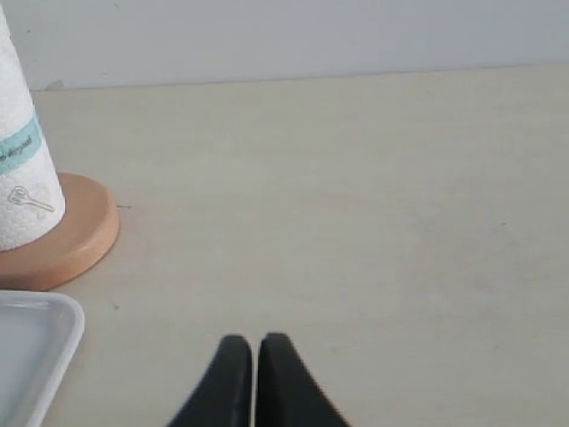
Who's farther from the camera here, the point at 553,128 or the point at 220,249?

Probably the point at 553,128.

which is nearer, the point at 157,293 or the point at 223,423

That's the point at 223,423.

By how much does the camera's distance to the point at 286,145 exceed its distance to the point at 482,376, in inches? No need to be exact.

It's 9 inches deeper.

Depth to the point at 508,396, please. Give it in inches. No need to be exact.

The depth is 12 inches.

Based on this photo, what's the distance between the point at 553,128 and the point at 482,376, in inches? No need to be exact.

Looks like 12 inches.

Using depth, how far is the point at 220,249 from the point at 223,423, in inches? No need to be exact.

approx 13 inches

